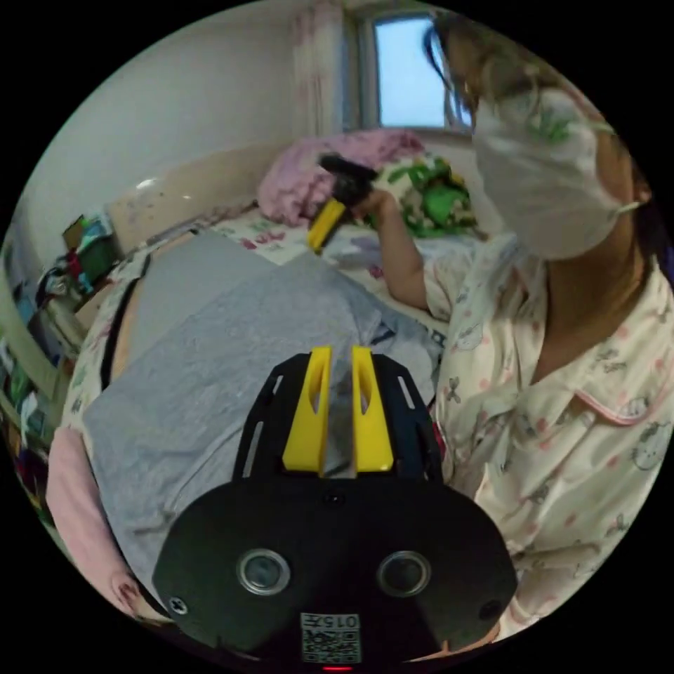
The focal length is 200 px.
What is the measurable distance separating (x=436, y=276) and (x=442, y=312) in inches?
3.36

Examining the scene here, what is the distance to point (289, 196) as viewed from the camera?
983 millimetres

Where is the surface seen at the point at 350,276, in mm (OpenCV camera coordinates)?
(32, -214, 601)

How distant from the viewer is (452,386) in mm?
263

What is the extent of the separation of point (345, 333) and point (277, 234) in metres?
0.854

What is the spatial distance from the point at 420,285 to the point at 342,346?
10.21 inches

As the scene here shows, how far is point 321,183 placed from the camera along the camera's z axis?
920 millimetres

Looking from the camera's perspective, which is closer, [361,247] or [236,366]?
[236,366]

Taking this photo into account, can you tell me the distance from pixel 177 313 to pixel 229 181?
240.3cm

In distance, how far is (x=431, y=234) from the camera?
0.905 metres

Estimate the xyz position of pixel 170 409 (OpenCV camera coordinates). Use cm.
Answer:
(-31.4, 12.0, 27.4)

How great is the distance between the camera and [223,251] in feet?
2.757

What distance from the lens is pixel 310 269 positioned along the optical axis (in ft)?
1.826

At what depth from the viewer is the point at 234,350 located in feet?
1.175

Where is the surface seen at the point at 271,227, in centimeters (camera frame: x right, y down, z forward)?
(-42.1, -71.0, 104.2)

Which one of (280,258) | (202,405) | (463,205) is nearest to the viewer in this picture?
(202,405)

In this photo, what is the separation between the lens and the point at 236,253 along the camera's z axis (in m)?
0.805

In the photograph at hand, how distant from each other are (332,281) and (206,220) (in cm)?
182.9

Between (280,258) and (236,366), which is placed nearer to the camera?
(236,366)

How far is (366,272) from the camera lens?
0.622 meters

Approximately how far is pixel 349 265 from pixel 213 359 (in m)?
0.513

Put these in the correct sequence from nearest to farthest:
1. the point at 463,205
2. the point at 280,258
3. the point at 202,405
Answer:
the point at 202,405, the point at 280,258, the point at 463,205

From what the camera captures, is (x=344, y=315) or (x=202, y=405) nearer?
(x=202, y=405)
